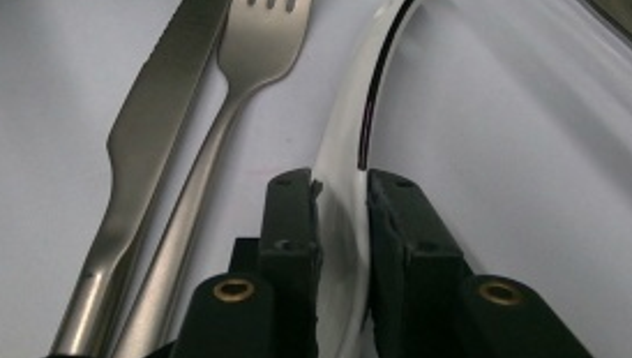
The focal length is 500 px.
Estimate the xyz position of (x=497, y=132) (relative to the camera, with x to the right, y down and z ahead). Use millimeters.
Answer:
(45, -12, 128)

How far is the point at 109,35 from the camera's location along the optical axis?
0.146 meters

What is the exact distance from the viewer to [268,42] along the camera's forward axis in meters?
0.140

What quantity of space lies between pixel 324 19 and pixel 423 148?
49 millimetres

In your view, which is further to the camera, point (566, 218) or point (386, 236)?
point (566, 218)

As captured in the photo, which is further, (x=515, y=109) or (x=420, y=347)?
(x=515, y=109)

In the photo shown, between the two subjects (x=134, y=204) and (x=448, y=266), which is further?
(x=134, y=204)

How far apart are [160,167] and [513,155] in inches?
3.46

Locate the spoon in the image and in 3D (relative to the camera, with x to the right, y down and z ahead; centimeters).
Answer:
[349,162], at (0.7, -0.3, 10.2)

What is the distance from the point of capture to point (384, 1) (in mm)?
145

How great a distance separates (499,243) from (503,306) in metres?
0.056

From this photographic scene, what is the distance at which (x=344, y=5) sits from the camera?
5.77 inches

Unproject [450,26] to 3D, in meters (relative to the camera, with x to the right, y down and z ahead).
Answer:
(0.038, -0.043, 0.142)

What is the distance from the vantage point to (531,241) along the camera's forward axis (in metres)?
0.117

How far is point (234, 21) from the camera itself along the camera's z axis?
0.143m

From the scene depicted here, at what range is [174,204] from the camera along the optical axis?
12.3cm

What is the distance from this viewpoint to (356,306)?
8.3cm

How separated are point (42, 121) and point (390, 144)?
95 mm
